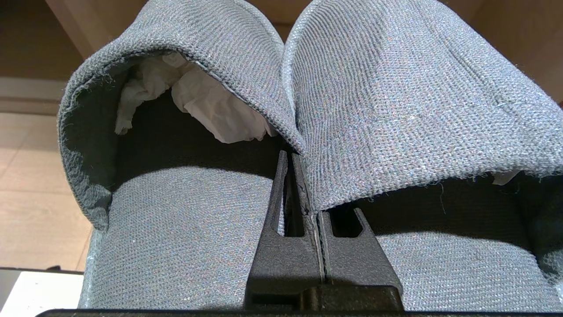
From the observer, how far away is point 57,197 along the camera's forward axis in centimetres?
72.7

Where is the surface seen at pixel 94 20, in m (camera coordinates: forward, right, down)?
(0.641, -0.425, -0.315)

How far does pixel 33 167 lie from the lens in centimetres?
76.7

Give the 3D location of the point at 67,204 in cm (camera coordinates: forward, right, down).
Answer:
(72.0, -54.5, 11.4)

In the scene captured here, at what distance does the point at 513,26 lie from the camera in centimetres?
87.6

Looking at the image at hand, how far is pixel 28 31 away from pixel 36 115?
1.011 ft

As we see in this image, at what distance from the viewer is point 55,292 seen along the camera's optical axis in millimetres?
399

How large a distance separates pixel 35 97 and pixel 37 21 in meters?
0.362

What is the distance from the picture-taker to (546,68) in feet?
2.477

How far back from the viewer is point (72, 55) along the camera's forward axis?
884mm

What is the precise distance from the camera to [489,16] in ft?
3.218

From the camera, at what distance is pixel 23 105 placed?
0.816 meters

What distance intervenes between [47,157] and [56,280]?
1.750 ft

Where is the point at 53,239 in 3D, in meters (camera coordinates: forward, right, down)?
(0.675, -0.546, 0.192)

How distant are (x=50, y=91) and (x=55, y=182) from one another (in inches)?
10.57

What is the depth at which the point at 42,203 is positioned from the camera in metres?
0.718
